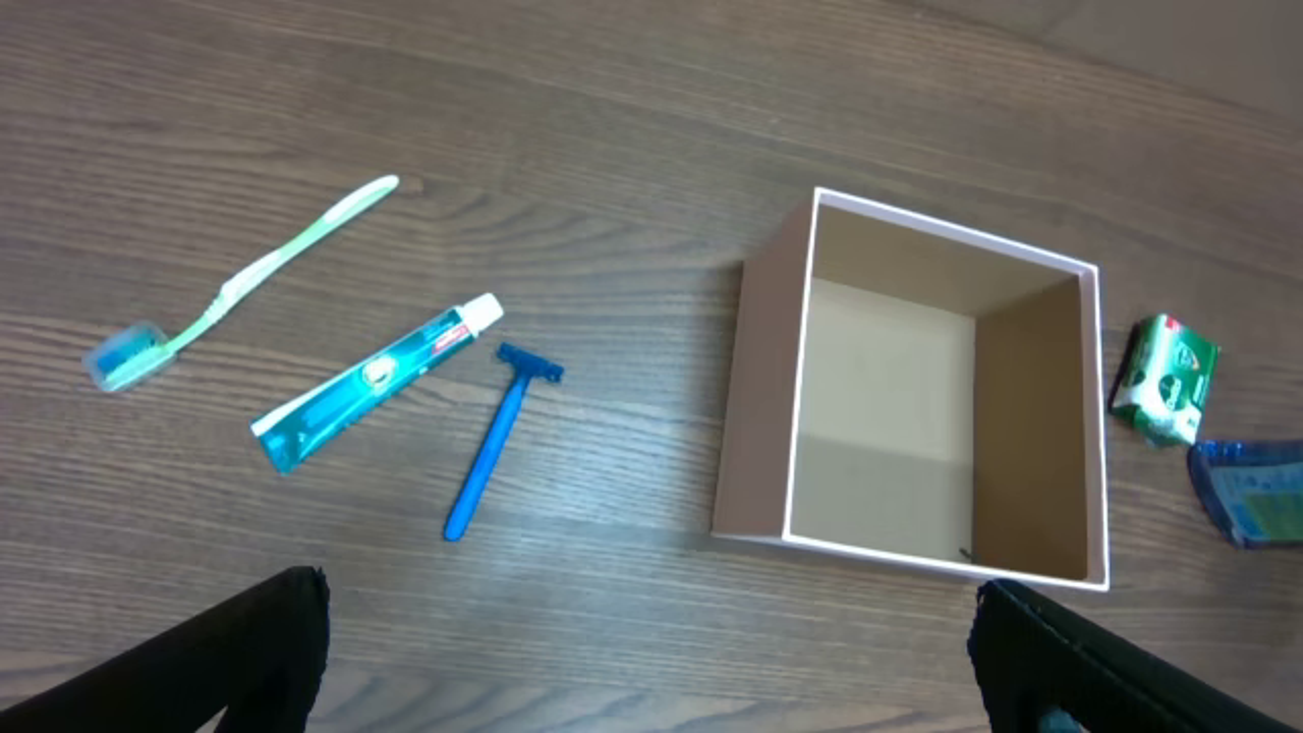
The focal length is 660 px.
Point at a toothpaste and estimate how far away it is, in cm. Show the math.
Position in the image: (296, 428)
Opposite edges: (266, 450), (497, 301)
Apparent size = √((497 - 266)² + (450 - 301)²) = 275 px
Actual size ≈ 14.6 cm
Distance from the camera = focal length × actual size / apparent size = 660 × 14.6 / 275 = 35.0 cm
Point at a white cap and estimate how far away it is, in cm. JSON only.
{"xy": [481, 312], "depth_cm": 38.0}
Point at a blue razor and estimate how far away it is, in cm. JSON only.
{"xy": [532, 365], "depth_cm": 38.8}
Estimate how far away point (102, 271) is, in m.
0.355
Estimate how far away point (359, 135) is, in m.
0.408
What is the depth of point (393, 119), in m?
0.416
